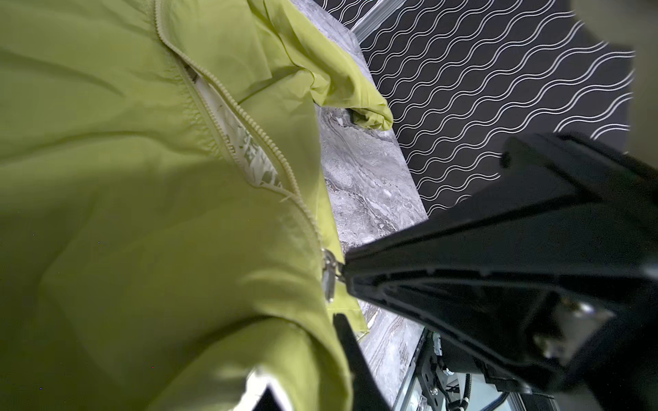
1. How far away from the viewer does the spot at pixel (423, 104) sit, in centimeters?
67.7cm
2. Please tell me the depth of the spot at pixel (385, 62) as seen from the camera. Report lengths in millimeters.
733mm
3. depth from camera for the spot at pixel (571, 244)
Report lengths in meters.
0.060m
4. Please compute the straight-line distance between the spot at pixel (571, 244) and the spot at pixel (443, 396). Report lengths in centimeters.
44.8cm
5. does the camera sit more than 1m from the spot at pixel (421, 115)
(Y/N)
N
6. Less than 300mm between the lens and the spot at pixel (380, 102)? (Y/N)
N
